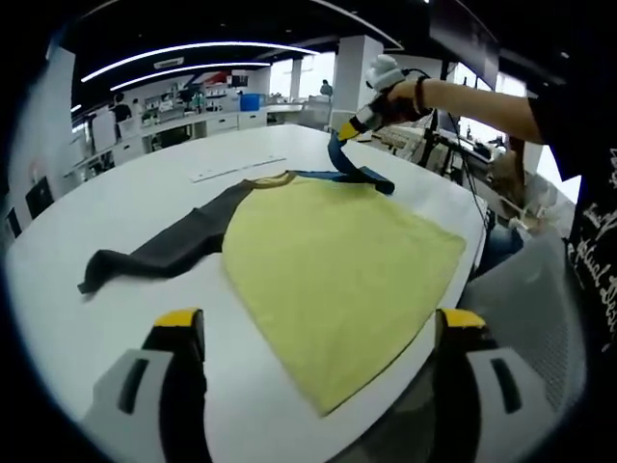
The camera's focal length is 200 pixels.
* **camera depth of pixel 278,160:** 59.4 cm
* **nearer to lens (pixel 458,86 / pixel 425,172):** pixel 458,86
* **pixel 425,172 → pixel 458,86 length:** 50.6 cm
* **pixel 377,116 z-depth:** 31.5 cm
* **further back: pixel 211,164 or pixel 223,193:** pixel 211,164
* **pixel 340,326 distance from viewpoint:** 19.8 cm
